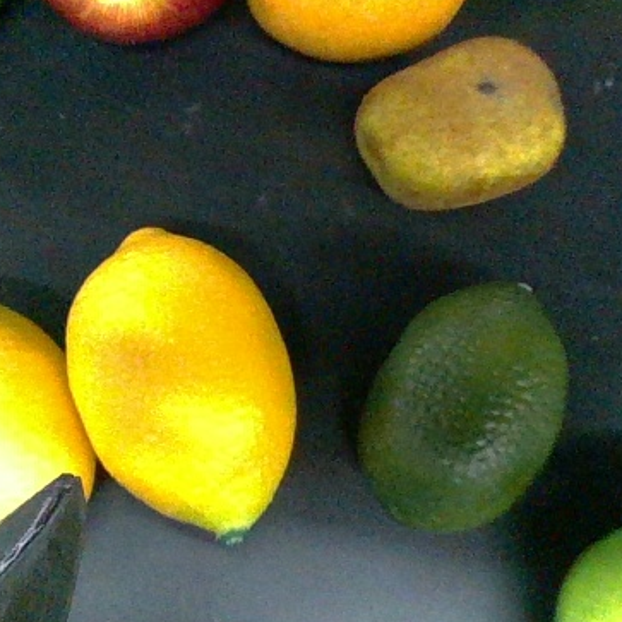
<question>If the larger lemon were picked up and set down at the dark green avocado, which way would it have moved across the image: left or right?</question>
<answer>right</answer>
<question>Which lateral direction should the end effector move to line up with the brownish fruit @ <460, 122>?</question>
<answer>right</answer>
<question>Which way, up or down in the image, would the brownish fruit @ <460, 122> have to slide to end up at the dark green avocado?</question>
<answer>down</answer>
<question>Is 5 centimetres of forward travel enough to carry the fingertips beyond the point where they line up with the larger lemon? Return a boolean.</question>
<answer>false</answer>
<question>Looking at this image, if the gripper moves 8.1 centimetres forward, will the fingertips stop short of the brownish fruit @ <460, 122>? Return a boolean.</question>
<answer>true</answer>
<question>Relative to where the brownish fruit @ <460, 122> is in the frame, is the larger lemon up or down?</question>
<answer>down</answer>
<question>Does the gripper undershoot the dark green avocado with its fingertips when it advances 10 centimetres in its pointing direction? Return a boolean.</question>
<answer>false</answer>
